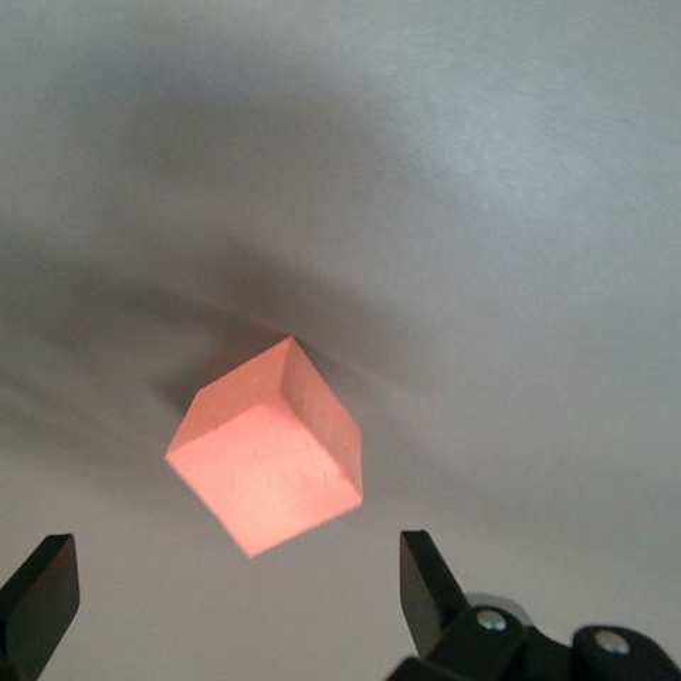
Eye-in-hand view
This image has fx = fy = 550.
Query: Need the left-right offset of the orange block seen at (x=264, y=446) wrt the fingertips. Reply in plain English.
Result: The off-center distance of the orange block seen at (x=264, y=446) from the gripper centerline is 0.3 in right.
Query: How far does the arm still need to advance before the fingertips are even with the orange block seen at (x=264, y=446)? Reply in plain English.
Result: Along the tool axis, the orange block seen at (x=264, y=446) sits beyond the tool tip by 1.8 in.
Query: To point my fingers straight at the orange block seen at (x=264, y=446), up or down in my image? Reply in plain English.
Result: To point straight at the orange block seen at (x=264, y=446), the robot's hand shifts in its camera picture up.
